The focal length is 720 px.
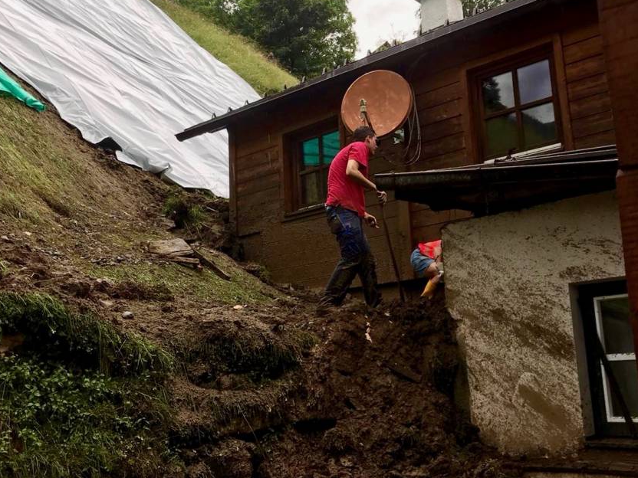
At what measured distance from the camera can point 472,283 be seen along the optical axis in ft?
18.1

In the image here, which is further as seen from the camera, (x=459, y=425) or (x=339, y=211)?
(x=339, y=211)

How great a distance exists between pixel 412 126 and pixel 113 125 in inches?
222

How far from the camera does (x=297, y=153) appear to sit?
9.84 meters

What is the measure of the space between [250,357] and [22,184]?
4.16 m

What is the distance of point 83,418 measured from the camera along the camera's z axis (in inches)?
158

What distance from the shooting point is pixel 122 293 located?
581 cm

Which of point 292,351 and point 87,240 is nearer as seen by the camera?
point 292,351

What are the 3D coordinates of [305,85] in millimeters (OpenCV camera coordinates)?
(-174, -1965, 9242)

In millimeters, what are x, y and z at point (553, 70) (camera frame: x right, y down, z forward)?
(2435, -1751, 7625)

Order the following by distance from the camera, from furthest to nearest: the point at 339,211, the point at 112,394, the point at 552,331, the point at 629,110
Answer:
the point at 339,211 → the point at 552,331 → the point at 112,394 → the point at 629,110

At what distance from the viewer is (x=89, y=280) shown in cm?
557

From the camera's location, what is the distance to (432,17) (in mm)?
11071

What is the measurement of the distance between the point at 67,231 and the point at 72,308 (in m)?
3.25

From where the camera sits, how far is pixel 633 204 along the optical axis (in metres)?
1.31

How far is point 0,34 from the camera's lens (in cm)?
1177

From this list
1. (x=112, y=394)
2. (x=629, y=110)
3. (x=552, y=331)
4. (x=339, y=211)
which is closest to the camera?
(x=629, y=110)

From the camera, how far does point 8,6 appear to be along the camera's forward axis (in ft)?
41.9

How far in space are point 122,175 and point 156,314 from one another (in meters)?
5.72

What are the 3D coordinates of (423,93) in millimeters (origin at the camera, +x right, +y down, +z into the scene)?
(1217, -1694, 8481)

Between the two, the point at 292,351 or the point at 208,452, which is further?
the point at 292,351

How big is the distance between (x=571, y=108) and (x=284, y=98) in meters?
3.74

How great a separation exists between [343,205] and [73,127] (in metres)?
5.91
